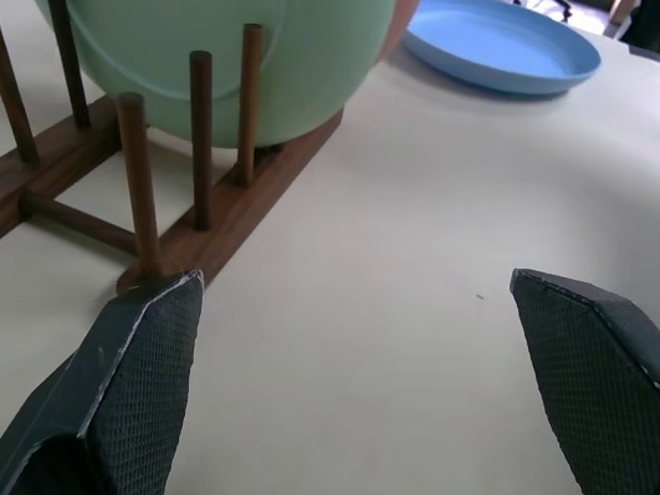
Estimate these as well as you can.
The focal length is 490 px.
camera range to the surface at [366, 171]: 11.8 inches
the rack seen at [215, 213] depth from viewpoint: 8.8 inches
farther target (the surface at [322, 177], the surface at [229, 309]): The surface at [322, 177]
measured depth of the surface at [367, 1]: 7.5 inches
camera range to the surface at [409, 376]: 7.8 inches
